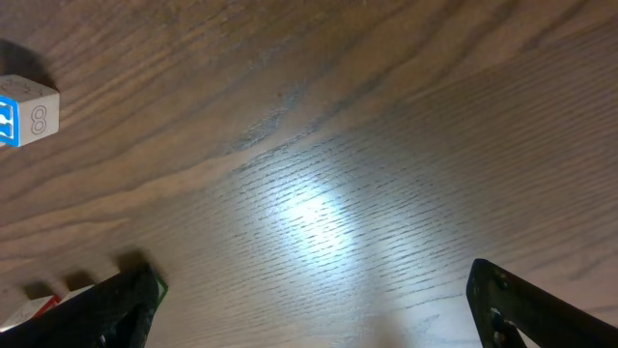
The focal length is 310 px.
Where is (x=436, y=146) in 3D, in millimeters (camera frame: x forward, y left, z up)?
(197, -82, 16)

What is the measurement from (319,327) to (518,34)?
10.14 inches

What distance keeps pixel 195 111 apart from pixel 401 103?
5.03 inches

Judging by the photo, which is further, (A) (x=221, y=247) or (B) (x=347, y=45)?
(A) (x=221, y=247)

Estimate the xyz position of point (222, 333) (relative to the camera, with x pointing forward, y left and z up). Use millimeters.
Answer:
(287, 77, -149)

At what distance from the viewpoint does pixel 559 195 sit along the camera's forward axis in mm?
206

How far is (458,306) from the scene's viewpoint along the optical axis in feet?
0.83

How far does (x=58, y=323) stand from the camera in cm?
6.3

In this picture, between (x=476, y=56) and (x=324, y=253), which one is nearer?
(x=476, y=56)

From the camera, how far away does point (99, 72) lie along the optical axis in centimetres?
19.2

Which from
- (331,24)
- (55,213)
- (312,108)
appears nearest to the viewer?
(331,24)

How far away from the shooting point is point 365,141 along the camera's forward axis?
0.654ft

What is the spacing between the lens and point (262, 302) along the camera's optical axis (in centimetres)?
26.6

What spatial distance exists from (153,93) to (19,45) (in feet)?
0.27

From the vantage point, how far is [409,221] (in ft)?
0.73

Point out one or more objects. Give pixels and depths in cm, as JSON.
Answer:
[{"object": "blue cube", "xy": [24, 111], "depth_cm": 17.8}]

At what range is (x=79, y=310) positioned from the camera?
68mm

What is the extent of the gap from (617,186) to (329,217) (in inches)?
7.36
